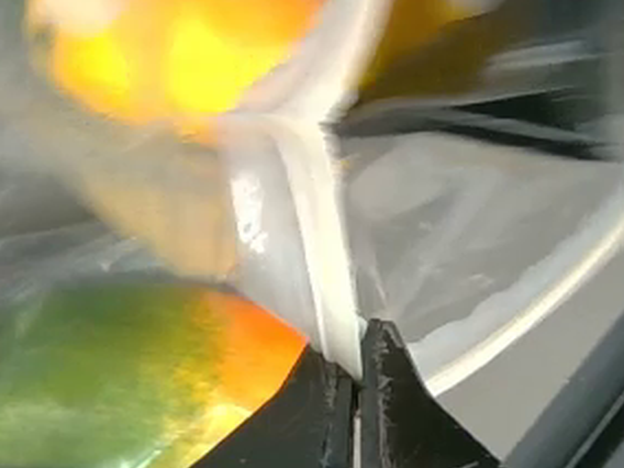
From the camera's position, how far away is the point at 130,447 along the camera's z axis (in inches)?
10.33

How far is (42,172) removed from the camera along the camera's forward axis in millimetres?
303

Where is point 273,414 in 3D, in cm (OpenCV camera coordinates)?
(-0.4, 2.1, 10.2)

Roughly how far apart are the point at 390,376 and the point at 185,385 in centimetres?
15.9

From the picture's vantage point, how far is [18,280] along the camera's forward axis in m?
0.293

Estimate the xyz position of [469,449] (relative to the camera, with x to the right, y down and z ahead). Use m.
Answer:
(0.017, 0.023, 0.092)

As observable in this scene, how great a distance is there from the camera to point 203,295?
289 mm

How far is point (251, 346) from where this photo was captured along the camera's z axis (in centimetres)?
27.6

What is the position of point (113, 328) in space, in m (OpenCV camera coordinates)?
(-0.060, 0.029, 0.264)

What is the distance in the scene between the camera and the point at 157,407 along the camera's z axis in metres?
0.261

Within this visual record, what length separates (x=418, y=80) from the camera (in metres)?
0.200

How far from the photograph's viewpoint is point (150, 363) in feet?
0.858

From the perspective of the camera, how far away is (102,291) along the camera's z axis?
28.5cm
